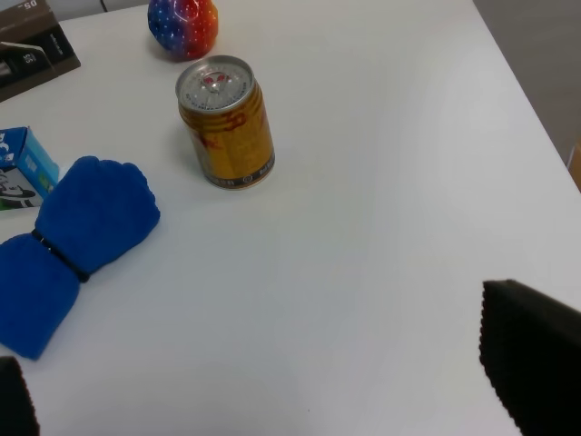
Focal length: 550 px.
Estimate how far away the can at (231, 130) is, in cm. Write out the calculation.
Real span ≈ 10.9 cm
Opposite edges: (203, 58), (253, 183)
Span in the image = √((253 − 203)² + (183 − 58)²) = 135 px
Distance from the camera = focal length × real span ÷ span in the image = 550 × 10.9 ÷ 135 = 44.4 cm
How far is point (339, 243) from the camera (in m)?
0.432
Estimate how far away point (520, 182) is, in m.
0.452
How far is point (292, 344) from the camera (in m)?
0.384
